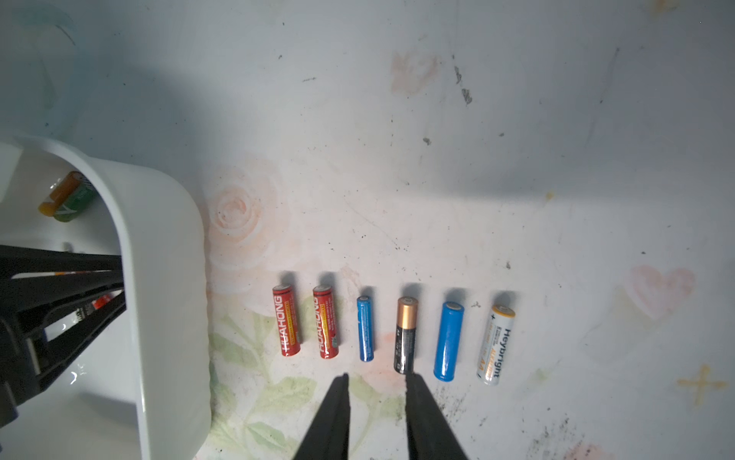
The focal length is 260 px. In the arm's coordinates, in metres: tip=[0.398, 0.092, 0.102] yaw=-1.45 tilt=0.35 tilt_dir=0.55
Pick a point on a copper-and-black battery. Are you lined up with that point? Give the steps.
Copper-and-black battery: at (407, 302)
Spot straight below the gripper: (388, 292)
Error right in the image ≈ 0.013 m
Error up in the image ≈ -0.003 m
Image right, in the arm's axes = (cos(yaw), sin(yaw)) = (cos(-1.45), sin(-1.45)) = (0.121, -0.993)
Image up, in the arm's axes = (-sin(yaw), cos(yaw)) = (0.993, 0.121)
Move = error right * image right + error up * image up = 0.013 * (0.121, -0.993) + (-0.003) * (0.993, 0.121) = (-0.001, -0.013) m
Goal = tip + move = (0.398, 0.092) + (-0.001, -0.013) = (0.397, 0.079) m
Length of the move = sqrt((-0.001)^2 + (-0.013)^2) = 0.013 m
Lined up (within 0.02 m)? 0.013 < 0.02, so yes
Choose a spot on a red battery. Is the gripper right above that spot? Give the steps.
Red battery: at (289, 337)
Spot straight below the gripper: (388, 292)
Error right in the image ≈ -0.069 m
Error up in the image ≈ -0.032 m
Image right, in the arm's axes = (cos(yaw), sin(yaw)) = (cos(-1.45), sin(-1.45)) = (0.121, -0.993)
Image up, in the arm's axes = (-sin(yaw), cos(yaw)) = (0.993, 0.121)
Move = error right * image right + error up * image up = -0.069 * (0.121, -0.993) + (-0.032) * (0.993, 0.121) = (-0.040, 0.065) m
Goal = tip + move = (0.398, 0.092) + (-0.040, 0.065) = (0.358, 0.157) m
Length of the move = sqrt((-0.040)^2 + 0.065^2) = 0.076 m
Lined up (within 0.02 m)? 0.076 >= 0.02, so no
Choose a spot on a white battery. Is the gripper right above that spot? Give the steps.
White battery: at (501, 318)
Spot straight below the gripper: (388, 292)
Error right in the image ≈ 0.072 m
Error up in the image ≈ -0.008 m
Image right, in the arm's axes = (cos(yaw), sin(yaw)) = (cos(-1.45), sin(-1.45)) = (0.121, -0.993)
Image up, in the arm's axes = (-sin(yaw), cos(yaw)) = (0.993, 0.121)
Move = error right * image right + error up * image up = 0.072 * (0.121, -0.993) + (-0.008) * (0.993, 0.121) = (0.001, -0.072) m
Goal = tip + move = (0.398, 0.092) + (0.001, -0.072) = (0.399, 0.020) m
Length of the move = sqrt(0.001^2 + (-0.072)^2) = 0.072 m
Lined up (within 0.02 m)? 0.072 >= 0.02, so no
